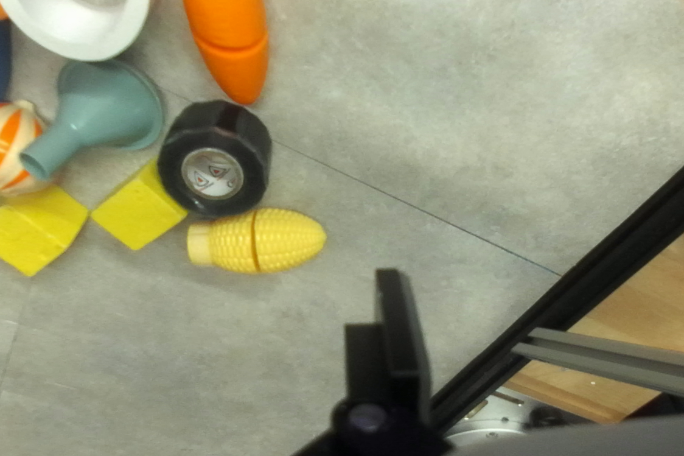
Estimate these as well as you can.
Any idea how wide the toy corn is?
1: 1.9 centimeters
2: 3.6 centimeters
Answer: 2
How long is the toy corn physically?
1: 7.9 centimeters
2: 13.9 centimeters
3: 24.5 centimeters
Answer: 1
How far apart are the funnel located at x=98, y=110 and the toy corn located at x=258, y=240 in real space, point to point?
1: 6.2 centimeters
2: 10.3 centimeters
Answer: 2
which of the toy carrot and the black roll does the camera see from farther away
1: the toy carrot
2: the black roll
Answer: 2
